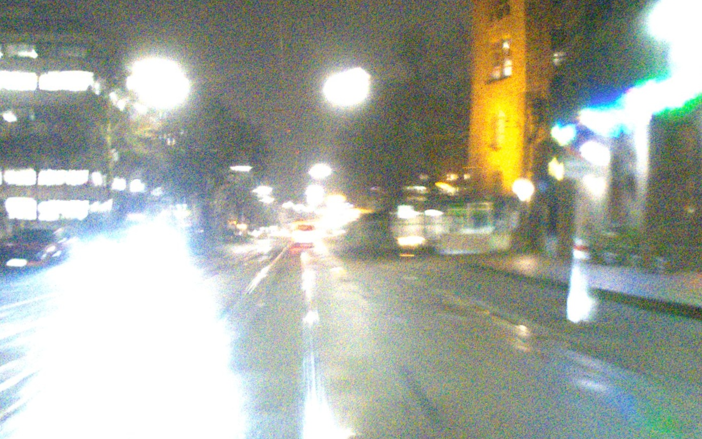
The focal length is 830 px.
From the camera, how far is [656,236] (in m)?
22.9

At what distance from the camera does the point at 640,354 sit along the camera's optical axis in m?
10.3

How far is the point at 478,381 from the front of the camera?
27.9 feet

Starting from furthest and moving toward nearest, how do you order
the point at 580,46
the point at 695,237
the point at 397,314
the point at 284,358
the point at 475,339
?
the point at 580,46 > the point at 695,237 > the point at 397,314 > the point at 475,339 > the point at 284,358

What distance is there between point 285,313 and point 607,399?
7990 millimetres

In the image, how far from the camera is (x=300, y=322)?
13.4m

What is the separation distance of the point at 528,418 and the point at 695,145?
58.6ft

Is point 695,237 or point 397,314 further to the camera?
point 695,237

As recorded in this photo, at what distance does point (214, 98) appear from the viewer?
67551 mm

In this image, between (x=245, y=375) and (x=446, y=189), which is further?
(x=446, y=189)

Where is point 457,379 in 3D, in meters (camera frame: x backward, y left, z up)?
(-8.54, -1.09, -1.56)

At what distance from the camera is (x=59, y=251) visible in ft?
89.9

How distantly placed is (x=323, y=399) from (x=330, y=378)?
1.07m

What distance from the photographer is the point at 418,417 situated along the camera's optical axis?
6.86m

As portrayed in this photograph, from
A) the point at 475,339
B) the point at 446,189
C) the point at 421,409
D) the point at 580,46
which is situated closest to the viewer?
the point at 421,409

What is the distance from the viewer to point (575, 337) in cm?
1241

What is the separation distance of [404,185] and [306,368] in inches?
2268

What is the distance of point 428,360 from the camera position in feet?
32.8

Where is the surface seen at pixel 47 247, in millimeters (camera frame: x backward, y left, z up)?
(-26638, 9827, -861)

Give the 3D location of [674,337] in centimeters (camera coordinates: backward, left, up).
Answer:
(-1171, -450, -157)

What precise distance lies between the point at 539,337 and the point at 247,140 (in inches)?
2407

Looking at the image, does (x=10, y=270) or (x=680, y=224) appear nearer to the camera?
(x=680, y=224)

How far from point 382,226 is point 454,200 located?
768 inches
